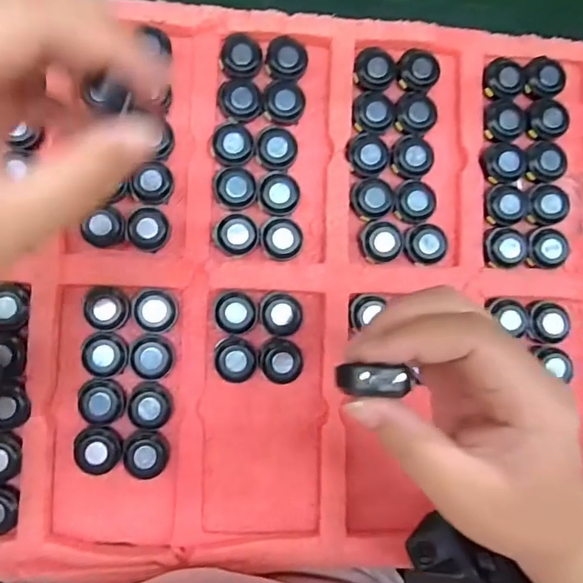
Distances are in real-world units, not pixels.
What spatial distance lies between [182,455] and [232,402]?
0.157 ft

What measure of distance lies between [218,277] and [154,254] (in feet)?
0.158

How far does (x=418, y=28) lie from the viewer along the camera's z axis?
0.346 m

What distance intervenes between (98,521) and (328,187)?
0.274 meters

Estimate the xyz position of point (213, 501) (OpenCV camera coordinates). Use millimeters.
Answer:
(-53, 140, 323)

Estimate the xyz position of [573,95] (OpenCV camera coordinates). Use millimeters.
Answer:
(212, -149, 380)

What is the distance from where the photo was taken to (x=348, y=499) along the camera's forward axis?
0.335 meters

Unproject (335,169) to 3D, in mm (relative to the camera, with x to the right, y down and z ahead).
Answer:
(30, -86, 336)

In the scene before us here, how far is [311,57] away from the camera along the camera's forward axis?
1.122ft

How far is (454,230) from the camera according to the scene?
359 millimetres

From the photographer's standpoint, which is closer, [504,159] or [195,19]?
[195,19]

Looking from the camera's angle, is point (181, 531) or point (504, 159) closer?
point (181, 531)

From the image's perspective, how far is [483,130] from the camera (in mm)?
358

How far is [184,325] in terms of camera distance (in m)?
0.320

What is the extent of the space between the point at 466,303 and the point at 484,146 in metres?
0.205

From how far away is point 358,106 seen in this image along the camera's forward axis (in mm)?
339

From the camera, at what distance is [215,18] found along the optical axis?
321 mm

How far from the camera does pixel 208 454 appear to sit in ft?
1.063

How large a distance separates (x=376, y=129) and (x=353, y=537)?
10.98 inches

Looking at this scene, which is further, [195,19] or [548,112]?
[548,112]

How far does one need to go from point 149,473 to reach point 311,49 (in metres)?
0.313
